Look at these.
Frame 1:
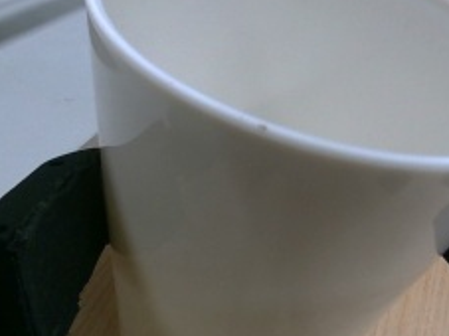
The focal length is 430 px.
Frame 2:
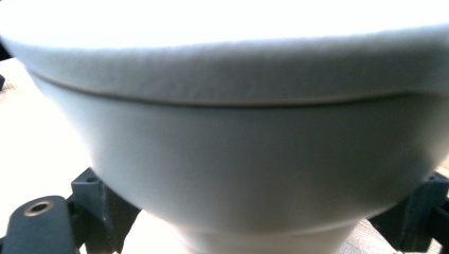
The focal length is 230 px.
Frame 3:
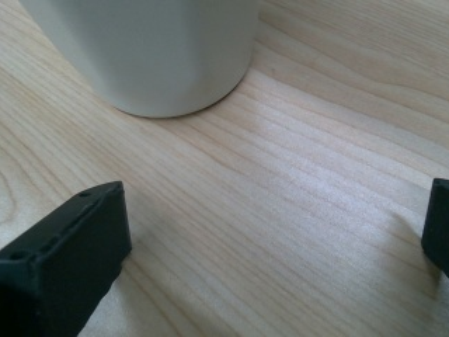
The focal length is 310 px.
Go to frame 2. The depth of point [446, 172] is 6.7 inches.
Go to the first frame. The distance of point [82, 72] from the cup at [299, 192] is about 6.7 inches.
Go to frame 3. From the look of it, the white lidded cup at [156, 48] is 3.4 inches from the camera.
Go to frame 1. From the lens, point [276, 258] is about 2.3 inches away.
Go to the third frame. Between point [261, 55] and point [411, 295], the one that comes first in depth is point [411, 295].
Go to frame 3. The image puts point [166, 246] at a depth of 3.8 inches.
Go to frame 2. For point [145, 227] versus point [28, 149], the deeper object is point [28, 149].
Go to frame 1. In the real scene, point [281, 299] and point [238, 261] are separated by 0.4 inches, point to point.
